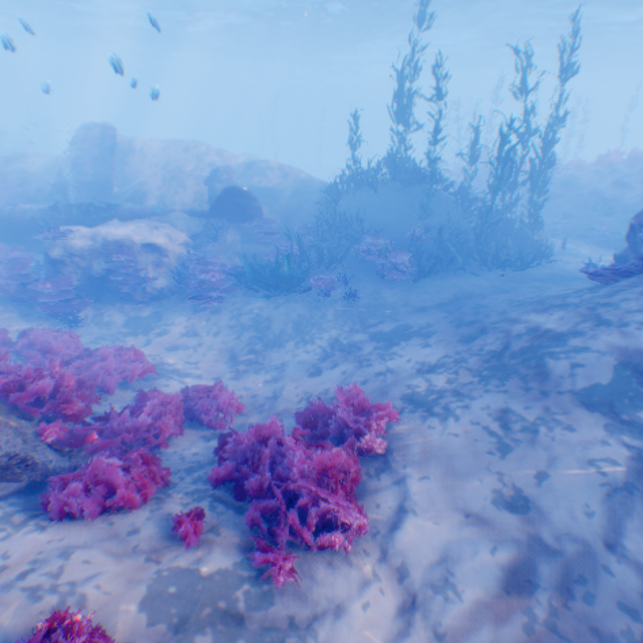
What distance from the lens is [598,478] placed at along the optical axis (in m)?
4.63

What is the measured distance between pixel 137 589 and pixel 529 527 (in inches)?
146

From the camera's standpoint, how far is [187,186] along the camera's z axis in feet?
54.8

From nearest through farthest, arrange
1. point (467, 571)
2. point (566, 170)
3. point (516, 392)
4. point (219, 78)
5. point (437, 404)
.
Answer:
point (467, 571) → point (516, 392) → point (437, 404) → point (566, 170) → point (219, 78)

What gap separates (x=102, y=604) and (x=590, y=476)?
4.79 m

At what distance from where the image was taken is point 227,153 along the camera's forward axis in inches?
851

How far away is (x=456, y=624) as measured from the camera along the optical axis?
3893mm

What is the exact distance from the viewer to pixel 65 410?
20.0ft

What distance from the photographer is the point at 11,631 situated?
10.4ft

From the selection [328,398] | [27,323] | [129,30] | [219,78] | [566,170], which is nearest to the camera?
[328,398]

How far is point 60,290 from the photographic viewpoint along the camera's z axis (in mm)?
12899

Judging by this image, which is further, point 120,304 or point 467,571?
point 120,304

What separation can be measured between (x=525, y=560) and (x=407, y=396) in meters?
3.51

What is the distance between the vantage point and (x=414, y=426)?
6.47 meters

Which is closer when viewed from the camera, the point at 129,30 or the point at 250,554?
the point at 250,554

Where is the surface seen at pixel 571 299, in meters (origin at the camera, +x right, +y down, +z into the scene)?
(5.00, -0.45, 8.40)

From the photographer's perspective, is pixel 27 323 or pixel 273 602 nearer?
pixel 273 602

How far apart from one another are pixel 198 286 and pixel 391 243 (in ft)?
20.2

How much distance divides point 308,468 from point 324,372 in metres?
4.58

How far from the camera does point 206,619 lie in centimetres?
361

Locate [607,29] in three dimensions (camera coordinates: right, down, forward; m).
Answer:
(22.61, -23.12, 32.29)

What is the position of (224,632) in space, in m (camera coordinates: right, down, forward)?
(-0.75, 2.43, 3.55)

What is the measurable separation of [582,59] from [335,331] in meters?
50.8
